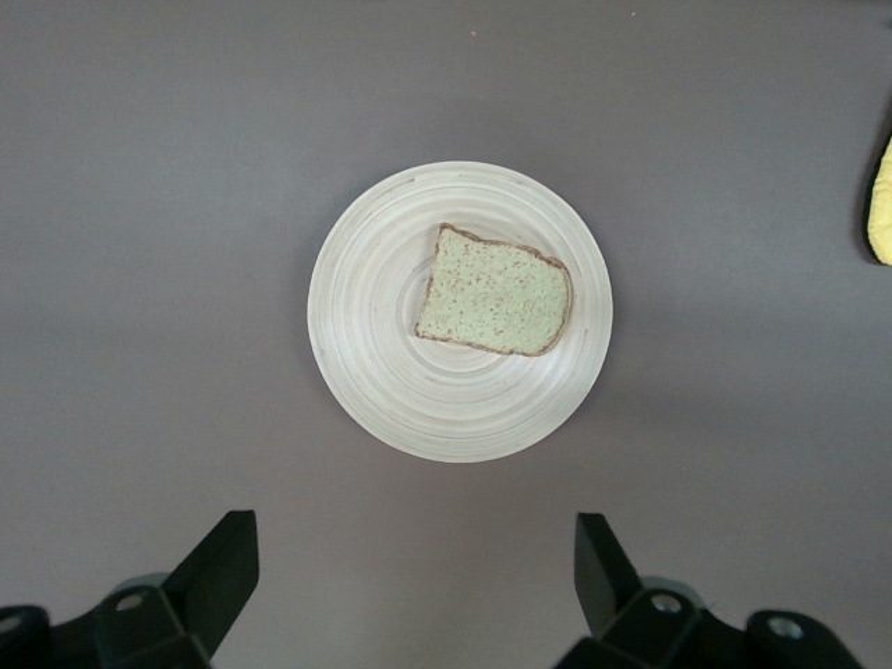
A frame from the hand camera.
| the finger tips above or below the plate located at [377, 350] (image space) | Below. |
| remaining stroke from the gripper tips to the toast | 38.3 cm. |
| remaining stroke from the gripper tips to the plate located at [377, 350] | 40.6 cm. |
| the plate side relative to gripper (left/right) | Left. |
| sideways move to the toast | 5.4 cm to the right. |
